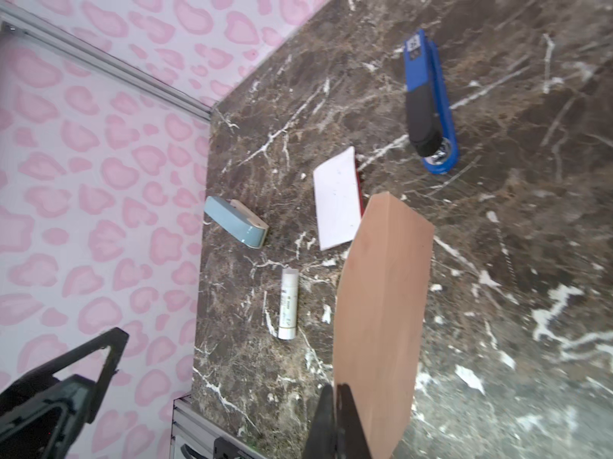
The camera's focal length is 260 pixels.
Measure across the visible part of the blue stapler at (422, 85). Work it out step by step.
Physical span ~ 14.9 cm
Endpoints: (413, 35), (439, 173)
Span in the image = sqrt((439 - 413)**2 + (173 - 35)**2) = 140 px
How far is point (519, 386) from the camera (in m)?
0.219
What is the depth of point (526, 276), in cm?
22.5
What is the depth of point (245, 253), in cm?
51.3
